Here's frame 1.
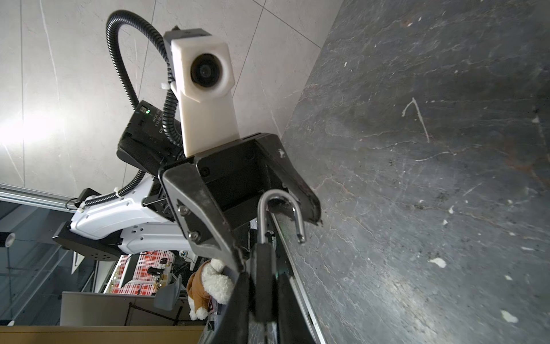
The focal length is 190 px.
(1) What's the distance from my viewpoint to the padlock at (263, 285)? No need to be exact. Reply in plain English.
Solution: Seen from the camera, the padlock at (263, 285) lies at a depth of 79 millimetres.
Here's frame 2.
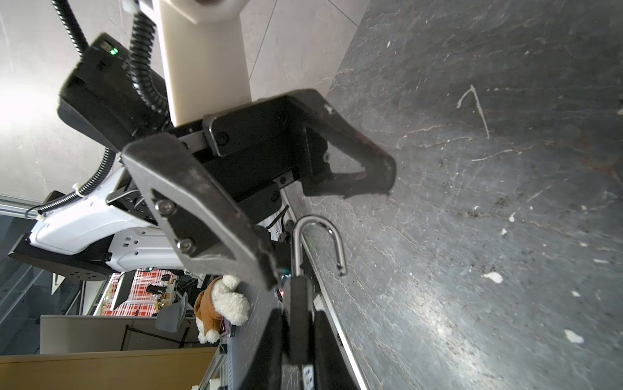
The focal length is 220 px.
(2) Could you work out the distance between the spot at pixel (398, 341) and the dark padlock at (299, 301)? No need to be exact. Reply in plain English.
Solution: distance from the spot at pixel (398, 341) to the dark padlock at (299, 301) is roughly 237 millimetres
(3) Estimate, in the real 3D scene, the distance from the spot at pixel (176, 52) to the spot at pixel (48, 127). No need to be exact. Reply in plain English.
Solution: From the spot at pixel (176, 52) to the spot at pixel (48, 127) it is 651 millimetres.
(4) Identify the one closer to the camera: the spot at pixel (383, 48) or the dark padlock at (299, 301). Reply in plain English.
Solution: Looking at the spot at pixel (383, 48) and the dark padlock at (299, 301), what sits nearer the lens is the dark padlock at (299, 301).
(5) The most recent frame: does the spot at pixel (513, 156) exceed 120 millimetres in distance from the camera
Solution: yep
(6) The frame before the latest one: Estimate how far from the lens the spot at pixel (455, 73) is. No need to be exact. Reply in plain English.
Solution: The depth of the spot at pixel (455, 73) is 226 millimetres.
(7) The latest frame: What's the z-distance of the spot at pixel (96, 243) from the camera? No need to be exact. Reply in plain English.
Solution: The spot at pixel (96, 243) has a depth from the camera of 294 millimetres.
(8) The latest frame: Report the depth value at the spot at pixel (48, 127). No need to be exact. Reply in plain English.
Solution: The spot at pixel (48, 127) is at a depth of 496 millimetres.
